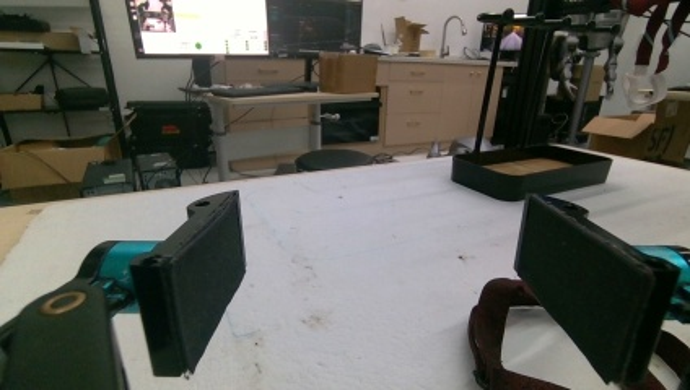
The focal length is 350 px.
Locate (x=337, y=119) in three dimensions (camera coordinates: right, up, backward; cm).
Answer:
(-5.7, 57.0, -266.3)

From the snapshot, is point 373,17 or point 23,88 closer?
point 23,88

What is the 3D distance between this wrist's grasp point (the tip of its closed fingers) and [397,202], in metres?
0.265

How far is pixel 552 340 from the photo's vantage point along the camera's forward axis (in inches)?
7.40

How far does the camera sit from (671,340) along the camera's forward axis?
0.598 ft

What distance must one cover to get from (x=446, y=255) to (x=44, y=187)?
97.55 inches

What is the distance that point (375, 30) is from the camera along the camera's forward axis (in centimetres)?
298.2

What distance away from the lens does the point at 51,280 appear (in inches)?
9.06

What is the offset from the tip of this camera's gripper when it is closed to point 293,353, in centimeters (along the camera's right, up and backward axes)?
(-3.5, -7.2, -6.3)

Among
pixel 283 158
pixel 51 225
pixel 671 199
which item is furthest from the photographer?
pixel 283 158

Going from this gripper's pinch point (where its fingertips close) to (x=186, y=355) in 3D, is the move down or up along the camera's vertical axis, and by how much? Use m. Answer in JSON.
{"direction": "down", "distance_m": 0.023}

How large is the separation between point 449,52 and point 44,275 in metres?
3.581

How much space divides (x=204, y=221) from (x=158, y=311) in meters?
0.021

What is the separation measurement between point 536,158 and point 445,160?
130 mm

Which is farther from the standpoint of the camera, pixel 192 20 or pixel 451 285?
pixel 192 20

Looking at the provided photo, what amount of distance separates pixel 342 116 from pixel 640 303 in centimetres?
282.5

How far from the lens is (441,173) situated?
0.475 m

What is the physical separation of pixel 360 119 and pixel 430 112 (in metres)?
0.693

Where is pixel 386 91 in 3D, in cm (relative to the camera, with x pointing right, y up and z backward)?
(33.8, 84.9, -289.7)

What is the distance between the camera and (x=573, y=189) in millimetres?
423

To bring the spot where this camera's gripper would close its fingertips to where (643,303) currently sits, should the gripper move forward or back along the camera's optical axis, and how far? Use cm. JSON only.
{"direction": "back", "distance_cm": 5.5}

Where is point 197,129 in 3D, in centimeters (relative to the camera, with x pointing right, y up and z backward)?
(-99.2, 44.4, -237.0)

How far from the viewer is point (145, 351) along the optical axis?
0.175 meters

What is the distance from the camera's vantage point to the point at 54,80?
95.60 inches

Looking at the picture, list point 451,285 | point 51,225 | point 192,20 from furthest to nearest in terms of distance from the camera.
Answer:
point 192,20, point 51,225, point 451,285

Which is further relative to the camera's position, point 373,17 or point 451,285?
point 373,17

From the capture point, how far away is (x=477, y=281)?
0.238 meters
